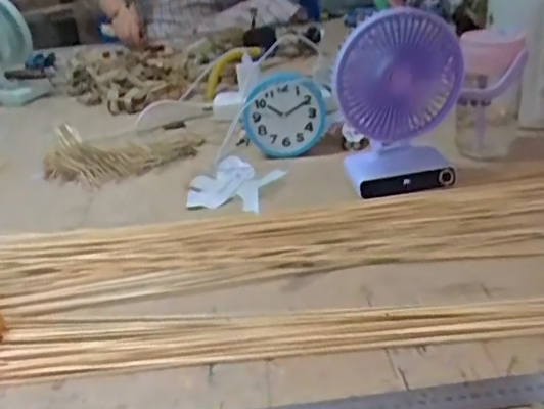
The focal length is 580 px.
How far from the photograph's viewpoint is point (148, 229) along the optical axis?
68.5 centimetres

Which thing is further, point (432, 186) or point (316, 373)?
point (432, 186)

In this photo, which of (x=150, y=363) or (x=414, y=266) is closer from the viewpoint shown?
(x=150, y=363)

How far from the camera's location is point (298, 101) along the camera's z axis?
81.3cm

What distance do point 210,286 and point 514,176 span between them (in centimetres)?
41.5

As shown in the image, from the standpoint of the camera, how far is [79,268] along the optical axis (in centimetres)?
63.0

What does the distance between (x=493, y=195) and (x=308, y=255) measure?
0.241m

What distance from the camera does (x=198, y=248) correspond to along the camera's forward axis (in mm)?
642

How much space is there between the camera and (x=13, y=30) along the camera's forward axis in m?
1.140

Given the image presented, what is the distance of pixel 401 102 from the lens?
0.710 meters

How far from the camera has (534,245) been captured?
0.602 metres

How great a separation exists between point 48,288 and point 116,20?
3.495 ft

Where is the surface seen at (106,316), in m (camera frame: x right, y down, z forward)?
(-0.161, 0.109, 0.561)

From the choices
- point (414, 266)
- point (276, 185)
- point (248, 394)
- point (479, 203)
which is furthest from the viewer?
point (276, 185)

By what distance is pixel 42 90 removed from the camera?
4.156ft

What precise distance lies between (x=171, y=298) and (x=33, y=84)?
870 millimetres

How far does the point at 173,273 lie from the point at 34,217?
27.1 centimetres

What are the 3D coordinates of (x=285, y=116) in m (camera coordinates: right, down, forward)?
(0.020, -0.126, 0.821)

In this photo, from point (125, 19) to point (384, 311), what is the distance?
47.68 inches

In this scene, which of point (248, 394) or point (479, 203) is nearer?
point (248, 394)

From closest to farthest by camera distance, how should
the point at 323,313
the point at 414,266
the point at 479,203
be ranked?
1. the point at 323,313
2. the point at 414,266
3. the point at 479,203

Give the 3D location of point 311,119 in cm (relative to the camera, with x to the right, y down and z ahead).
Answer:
(5.6, -12.2, 82.2)

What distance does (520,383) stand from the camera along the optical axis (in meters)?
0.435
